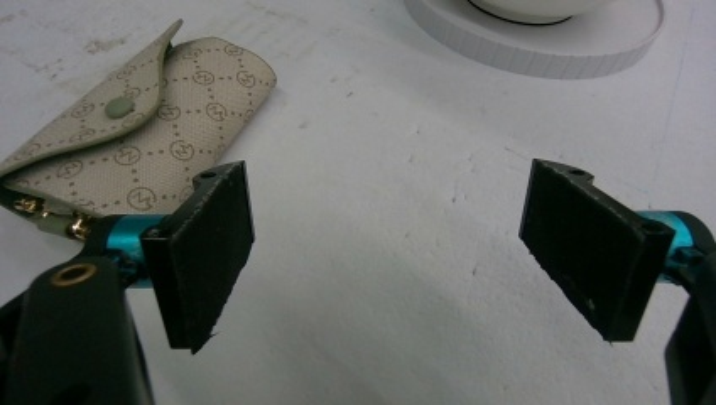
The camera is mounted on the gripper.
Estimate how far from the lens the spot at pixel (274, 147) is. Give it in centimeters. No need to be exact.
Looks like 17 centimeters.

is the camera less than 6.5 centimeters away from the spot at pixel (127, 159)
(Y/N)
N

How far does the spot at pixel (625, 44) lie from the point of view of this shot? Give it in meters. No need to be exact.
Looks like 0.21 meters.

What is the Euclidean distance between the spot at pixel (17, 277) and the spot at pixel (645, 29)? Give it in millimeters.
Estimated: 337 millimeters.

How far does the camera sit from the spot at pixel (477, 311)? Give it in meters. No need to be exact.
It's 0.13 meters away.

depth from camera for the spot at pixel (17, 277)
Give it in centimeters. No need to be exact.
Its depth is about 13 centimeters.

